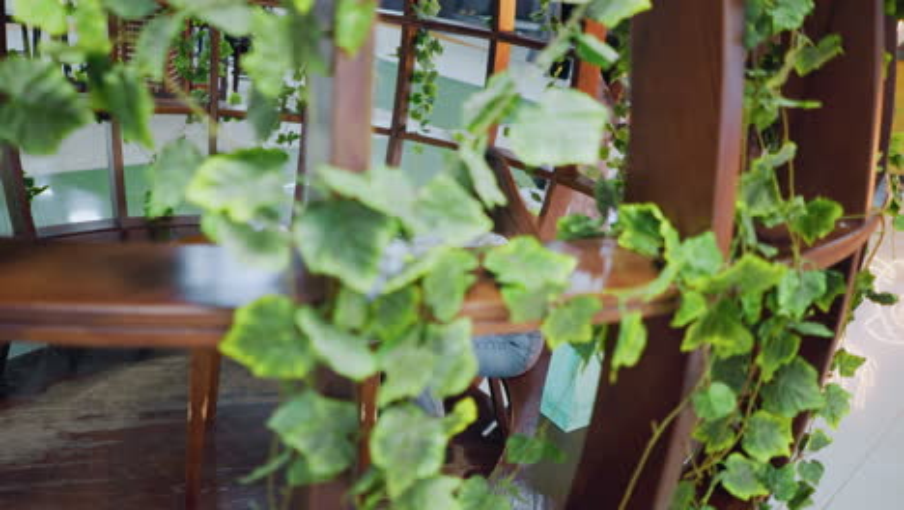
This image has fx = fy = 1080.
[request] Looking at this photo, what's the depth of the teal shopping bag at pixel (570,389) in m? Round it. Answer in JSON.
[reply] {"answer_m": 3.0}
